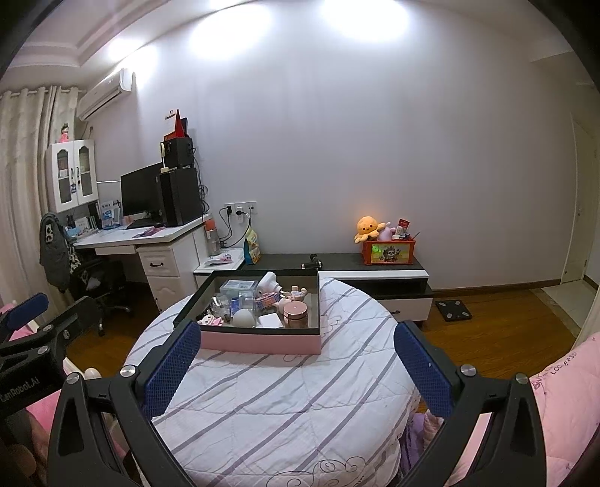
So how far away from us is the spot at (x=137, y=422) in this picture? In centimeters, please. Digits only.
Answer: 4.0
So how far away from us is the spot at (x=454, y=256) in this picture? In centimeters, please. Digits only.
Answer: 153.4
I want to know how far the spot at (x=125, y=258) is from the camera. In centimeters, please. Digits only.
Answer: 197.7
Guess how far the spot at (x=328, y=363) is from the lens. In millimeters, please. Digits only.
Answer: 358
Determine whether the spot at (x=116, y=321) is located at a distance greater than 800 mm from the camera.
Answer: yes
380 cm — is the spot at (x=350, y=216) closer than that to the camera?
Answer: yes
